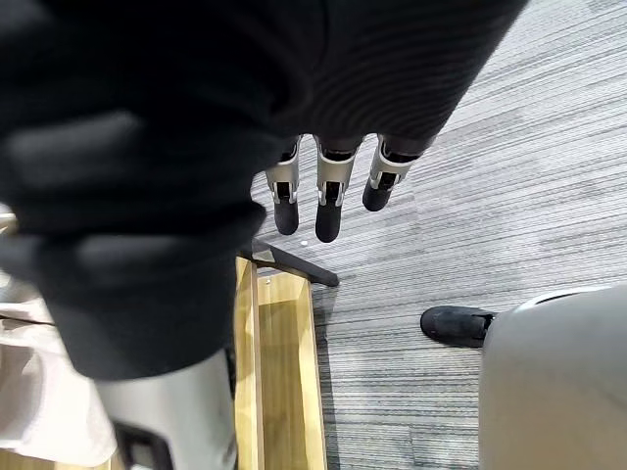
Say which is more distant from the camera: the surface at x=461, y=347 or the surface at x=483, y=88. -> The surface at x=483, y=88
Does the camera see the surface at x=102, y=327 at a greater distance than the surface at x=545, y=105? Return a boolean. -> False
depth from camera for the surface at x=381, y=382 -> 527 millimeters
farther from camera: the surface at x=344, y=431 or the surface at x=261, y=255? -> The surface at x=344, y=431
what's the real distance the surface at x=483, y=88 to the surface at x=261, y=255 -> 550 millimeters
